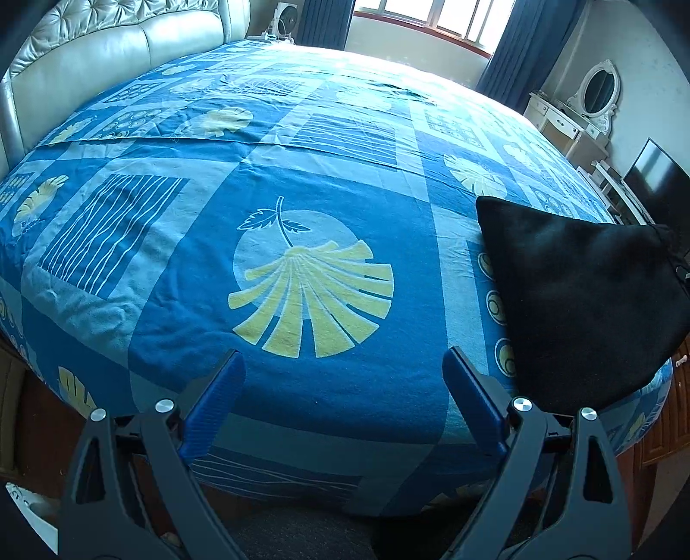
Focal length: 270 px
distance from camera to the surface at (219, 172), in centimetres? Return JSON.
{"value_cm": 25}
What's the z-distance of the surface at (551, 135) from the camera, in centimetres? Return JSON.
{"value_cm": 174}
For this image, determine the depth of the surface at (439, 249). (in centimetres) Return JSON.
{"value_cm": 24}
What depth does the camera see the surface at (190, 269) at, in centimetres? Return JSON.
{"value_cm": 18}
